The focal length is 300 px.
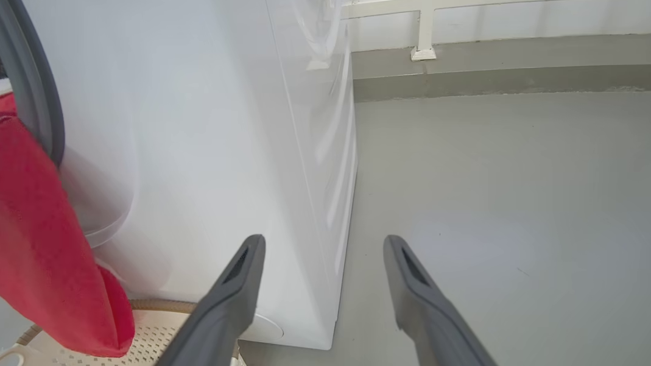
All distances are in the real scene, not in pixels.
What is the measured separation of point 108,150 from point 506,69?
910 millimetres

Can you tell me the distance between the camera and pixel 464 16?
38.41 inches

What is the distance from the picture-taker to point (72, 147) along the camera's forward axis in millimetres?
214

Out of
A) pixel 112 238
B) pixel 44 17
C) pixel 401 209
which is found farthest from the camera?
pixel 401 209

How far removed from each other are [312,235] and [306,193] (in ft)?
0.14

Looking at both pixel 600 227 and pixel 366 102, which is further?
pixel 366 102

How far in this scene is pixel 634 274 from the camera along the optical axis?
405mm

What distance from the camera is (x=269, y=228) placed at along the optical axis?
212mm

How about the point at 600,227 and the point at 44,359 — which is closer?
the point at 44,359

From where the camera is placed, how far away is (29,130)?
0.656 feet

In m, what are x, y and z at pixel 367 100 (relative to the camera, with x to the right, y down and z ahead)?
(0.123, -0.240, 0.892)

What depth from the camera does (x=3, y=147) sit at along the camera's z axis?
0.597ft

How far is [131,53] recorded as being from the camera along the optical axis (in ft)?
0.46

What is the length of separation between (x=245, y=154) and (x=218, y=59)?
0.05 m

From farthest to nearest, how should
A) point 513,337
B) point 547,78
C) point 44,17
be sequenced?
1. point 547,78
2. point 513,337
3. point 44,17

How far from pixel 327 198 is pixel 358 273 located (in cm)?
19.2

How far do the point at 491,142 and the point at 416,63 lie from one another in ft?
1.15

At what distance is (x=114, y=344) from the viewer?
279mm

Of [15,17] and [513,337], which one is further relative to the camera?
[513,337]

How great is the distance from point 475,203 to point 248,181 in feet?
1.59

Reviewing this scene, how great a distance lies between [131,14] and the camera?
127mm

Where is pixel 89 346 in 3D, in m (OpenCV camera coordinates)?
(-0.231, 0.160, 0.271)

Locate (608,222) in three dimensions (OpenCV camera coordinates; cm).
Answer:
(44.9, 6.3, 47.5)
